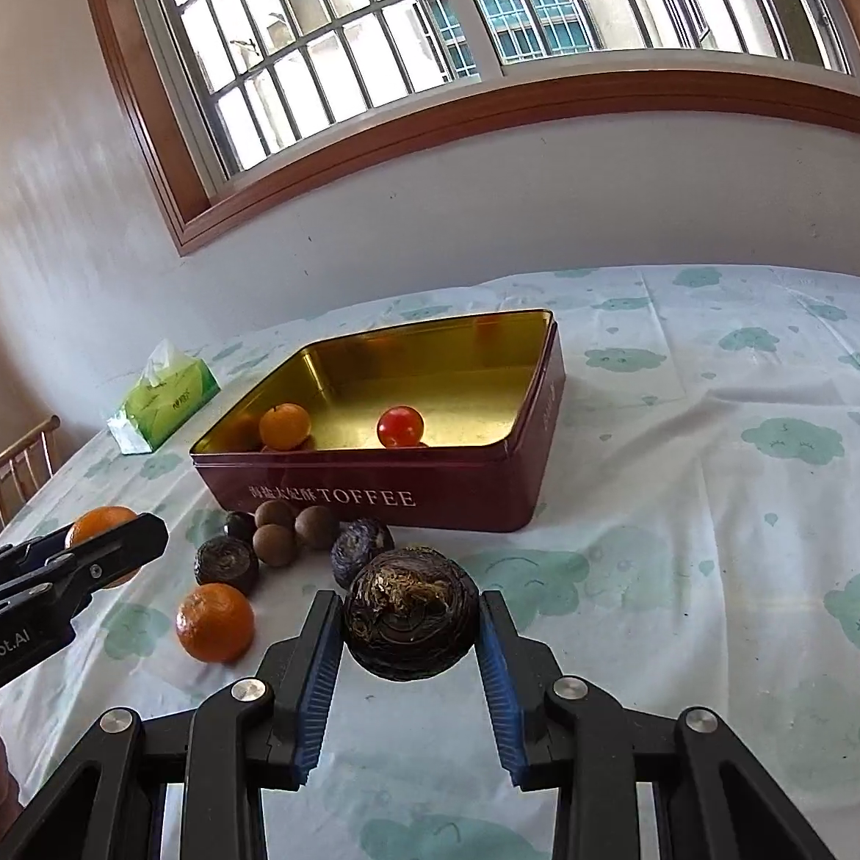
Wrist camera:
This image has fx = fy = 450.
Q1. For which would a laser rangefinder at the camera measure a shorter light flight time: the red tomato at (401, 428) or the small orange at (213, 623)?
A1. the small orange

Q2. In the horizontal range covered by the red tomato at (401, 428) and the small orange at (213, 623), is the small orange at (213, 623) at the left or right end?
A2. left

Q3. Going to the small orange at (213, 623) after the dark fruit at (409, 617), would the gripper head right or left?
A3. left

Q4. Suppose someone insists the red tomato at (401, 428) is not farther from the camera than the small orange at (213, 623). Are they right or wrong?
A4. wrong

